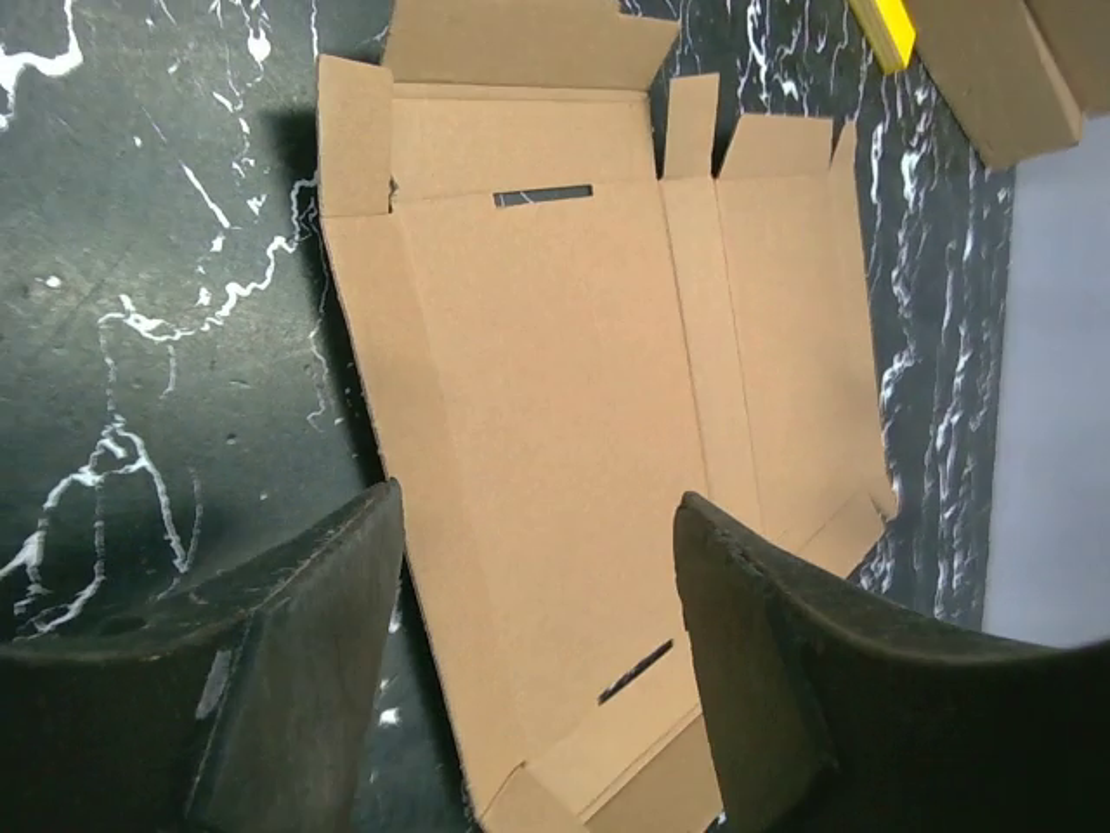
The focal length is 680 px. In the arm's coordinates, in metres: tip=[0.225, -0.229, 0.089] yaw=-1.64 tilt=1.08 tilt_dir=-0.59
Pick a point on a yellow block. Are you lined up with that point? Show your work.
Yellow block: at (892, 26)
Going straight down, the gripper lands at: (369, 484)
Error right in the picture ≈ 0.332 m
Error up in the picture ≈ 0.260 m
Picture right, in the arm's axes = (cos(yaw), sin(yaw)) = (cos(-1.64), sin(-1.64)) = (-0.069, -0.998)
Picture up, in the arm's axes = (-sin(yaw), cos(yaw)) = (0.998, -0.069)
Move = error right * picture right + error up * picture up = 0.332 * (-0.069, -0.998) + 0.260 * (0.998, -0.069) = (0.237, -0.349) m
Target = tip + move = (0.225, -0.229) + (0.237, -0.349) = (0.462, -0.578) m
Distance to move = sqrt(0.237^2 + (-0.349)^2) = 0.422 m
Lined up (within 0.02 m)? 0.422 >= 0.02, so no
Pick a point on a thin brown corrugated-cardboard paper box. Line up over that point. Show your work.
Thin brown corrugated-cardboard paper box: at (618, 347)
Going straight down, the gripper lands at: (369, 484)
Error right in the picture ≈ 0.108 m
Error up in the picture ≈ 0.050 m
Picture right, in the arm's axes = (cos(yaw), sin(yaw)) = (cos(-1.64), sin(-1.64)) = (-0.069, -0.998)
Picture up, in the arm's axes = (-sin(yaw), cos(yaw)) = (0.998, -0.069)
Move = error right * picture right + error up * picture up = 0.108 * (-0.069, -0.998) + 0.050 * (0.998, -0.069) = (0.042, -0.111) m
Target = tip + move = (0.225, -0.229) + (0.042, -0.111) = (0.267, -0.340) m
Distance to move = sqrt(0.042^2 + (-0.111)^2) = 0.119 m
Lined up before the move (within 0.02 m)? 0.119 >= 0.02, so no
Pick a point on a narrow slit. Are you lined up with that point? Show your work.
Narrow slit: at (656, 655)
Going straight down, the gripper lands at: (369, 484)
Error right in the picture ≈ 0.138 m
Error up in the picture ≈ -0.083 m
Picture right, in the arm's axes = (cos(yaw), sin(yaw)) = (cos(-1.64), sin(-1.64)) = (-0.069, -0.998)
Picture up, in the arm's axes = (-sin(yaw), cos(yaw)) = (0.998, -0.069)
Move = error right * picture right + error up * picture up = 0.138 * (-0.069, -0.998) + (-0.083) * (0.998, -0.069) = (-0.092, -0.132) m
Target = tip + move = (0.225, -0.229) + (-0.092, -0.132) = (0.133, -0.361) m
Distance to move = sqrt((-0.092)^2 + (-0.132)^2) = 0.161 m
Lined up (within 0.02 m)? 0.161 >= 0.02, so no
